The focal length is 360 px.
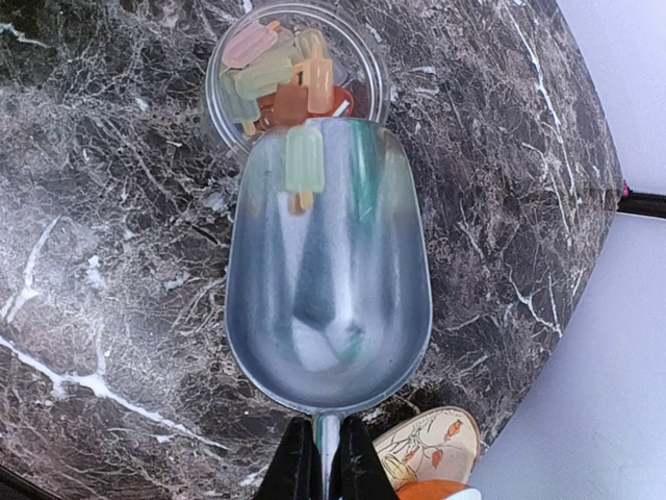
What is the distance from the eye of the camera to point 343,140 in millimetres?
100

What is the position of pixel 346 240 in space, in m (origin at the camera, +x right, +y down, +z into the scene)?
(0.006, -0.003, 0.097)

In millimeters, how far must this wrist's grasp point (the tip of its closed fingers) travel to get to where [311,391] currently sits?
16

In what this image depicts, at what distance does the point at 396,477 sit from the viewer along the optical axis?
282 millimetres

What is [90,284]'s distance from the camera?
6.57 inches

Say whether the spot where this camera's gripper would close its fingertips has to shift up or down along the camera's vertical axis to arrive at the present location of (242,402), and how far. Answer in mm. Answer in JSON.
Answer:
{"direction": "down", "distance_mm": 48}

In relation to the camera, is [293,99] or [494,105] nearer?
[293,99]

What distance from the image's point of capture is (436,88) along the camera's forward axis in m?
0.242

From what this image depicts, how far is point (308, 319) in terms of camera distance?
0.093 m

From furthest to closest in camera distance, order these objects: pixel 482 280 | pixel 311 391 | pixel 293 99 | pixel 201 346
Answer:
1. pixel 482 280
2. pixel 201 346
3. pixel 293 99
4. pixel 311 391

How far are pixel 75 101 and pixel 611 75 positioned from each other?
0.606 meters

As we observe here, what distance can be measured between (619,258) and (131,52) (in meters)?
0.696

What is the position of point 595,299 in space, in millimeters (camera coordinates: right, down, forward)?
(443, 79, 459)

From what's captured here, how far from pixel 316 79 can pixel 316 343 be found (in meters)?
0.115

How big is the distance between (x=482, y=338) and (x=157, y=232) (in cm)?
29.1

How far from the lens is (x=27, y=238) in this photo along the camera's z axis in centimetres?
14.7

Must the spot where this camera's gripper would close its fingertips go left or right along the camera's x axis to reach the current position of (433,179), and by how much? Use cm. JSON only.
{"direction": "right", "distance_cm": 8.2}

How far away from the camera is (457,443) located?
0.306 meters

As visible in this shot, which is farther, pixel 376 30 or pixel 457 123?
pixel 457 123

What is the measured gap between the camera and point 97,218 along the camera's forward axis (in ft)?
0.538

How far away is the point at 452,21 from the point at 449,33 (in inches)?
0.58

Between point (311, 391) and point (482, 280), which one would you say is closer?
point (311, 391)

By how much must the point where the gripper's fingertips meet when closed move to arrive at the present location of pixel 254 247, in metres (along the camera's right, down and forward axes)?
(-0.019, -0.053, 0.004)

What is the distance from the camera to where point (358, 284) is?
0.095 meters

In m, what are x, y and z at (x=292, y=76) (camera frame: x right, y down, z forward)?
(-0.014, -0.078, 0.147)

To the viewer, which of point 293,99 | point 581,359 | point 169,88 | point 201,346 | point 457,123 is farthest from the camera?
point 581,359

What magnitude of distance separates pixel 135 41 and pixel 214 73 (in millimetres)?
68
